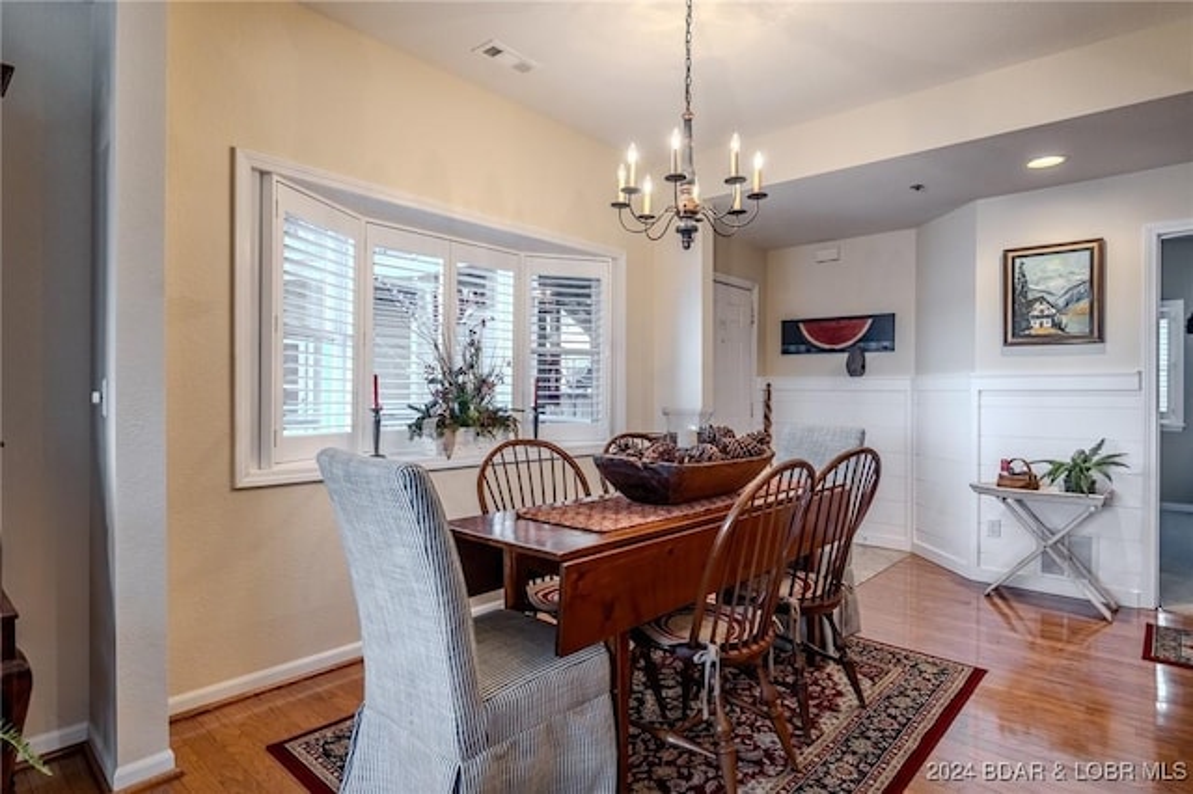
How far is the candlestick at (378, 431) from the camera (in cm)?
289.3
